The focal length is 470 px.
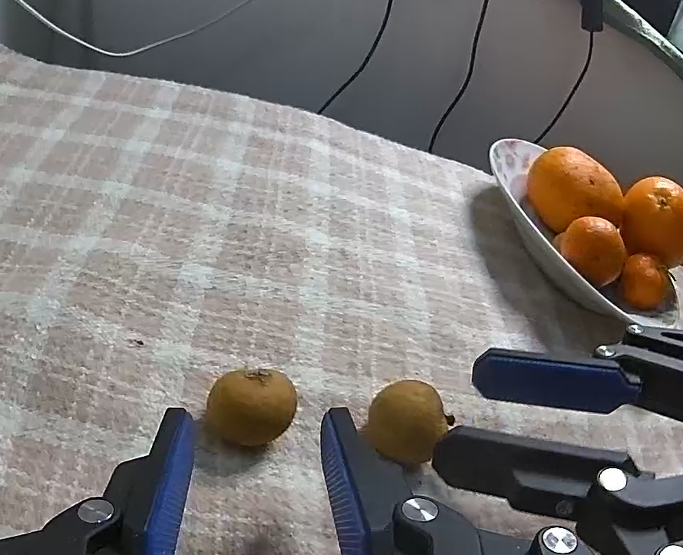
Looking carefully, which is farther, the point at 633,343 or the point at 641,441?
the point at 641,441

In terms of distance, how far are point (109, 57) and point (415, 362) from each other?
410 mm

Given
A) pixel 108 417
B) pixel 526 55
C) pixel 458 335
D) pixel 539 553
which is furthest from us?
pixel 526 55

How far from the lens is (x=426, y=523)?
0.07 metres

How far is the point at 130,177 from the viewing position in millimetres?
201

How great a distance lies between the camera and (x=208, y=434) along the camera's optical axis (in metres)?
0.14

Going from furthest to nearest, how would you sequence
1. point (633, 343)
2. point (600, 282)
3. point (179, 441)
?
point (600, 282), point (633, 343), point (179, 441)

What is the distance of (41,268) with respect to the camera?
0.491ft

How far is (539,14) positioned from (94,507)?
0.49 m

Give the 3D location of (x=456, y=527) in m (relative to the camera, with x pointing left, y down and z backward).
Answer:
(-0.022, 0.043, -0.073)

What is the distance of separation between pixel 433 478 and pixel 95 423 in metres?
0.12

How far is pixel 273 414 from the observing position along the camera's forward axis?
0.13m

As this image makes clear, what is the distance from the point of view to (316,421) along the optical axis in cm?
15.7

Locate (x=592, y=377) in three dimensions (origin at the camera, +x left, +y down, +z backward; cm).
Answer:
(-8.2, 3.0, -13.4)

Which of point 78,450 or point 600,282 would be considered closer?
point 78,450

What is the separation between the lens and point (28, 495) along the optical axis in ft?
0.32

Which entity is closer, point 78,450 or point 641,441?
point 78,450

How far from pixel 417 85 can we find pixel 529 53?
4.90 inches

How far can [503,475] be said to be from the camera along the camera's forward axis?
10.9 centimetres

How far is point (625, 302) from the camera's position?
0.28 meters

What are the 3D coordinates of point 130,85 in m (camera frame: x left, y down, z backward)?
(0.126, -0.122, -0.255)

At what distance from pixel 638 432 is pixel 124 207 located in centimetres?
29.3

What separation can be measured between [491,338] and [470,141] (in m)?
0.32
